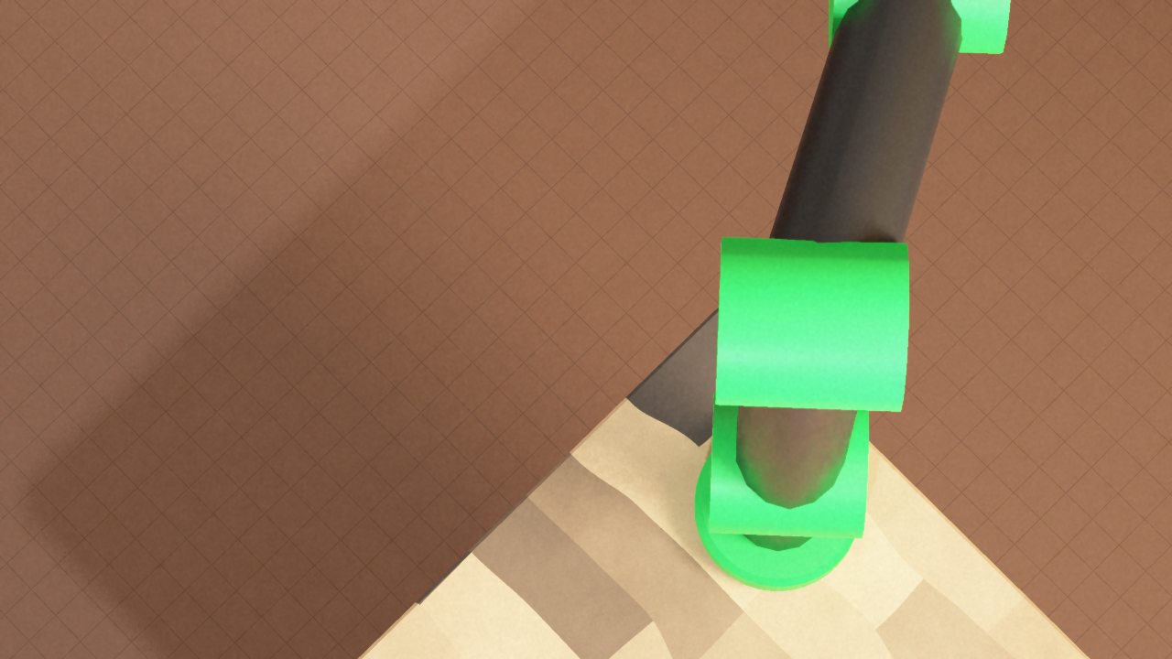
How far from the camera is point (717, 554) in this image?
160.9cm

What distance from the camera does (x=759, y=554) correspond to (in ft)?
5.269

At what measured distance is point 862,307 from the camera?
3.879ft

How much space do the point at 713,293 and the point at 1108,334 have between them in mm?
312

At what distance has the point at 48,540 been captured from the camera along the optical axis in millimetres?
2351

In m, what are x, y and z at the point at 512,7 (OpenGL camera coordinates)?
(-0.060, 0.260, -2.416)

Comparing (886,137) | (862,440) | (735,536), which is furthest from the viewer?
(735,536)

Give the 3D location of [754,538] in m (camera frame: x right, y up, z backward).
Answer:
(0.089, -0.111, -1.585)

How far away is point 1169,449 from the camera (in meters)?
2.334

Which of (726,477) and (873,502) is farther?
(873,502)

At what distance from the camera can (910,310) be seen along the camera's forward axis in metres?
2.361

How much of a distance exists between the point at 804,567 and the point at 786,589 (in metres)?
0.028

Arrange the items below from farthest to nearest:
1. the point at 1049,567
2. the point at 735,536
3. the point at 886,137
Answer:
the point at 1049,567, the point at 735,536, the point at 886,137

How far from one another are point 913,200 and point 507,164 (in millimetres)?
1168

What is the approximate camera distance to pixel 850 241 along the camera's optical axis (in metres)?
1.207

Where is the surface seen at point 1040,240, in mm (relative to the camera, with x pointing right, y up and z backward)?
(360, 71, -2367)

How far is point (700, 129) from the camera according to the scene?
2.393m

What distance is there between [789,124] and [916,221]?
12.8 cm

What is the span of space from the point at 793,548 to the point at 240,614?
0.830 metres

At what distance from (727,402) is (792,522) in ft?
0.810

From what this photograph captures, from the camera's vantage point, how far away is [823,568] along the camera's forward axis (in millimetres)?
1605

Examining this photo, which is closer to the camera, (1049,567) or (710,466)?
(710,466)

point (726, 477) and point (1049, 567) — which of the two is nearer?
point (726, 477)
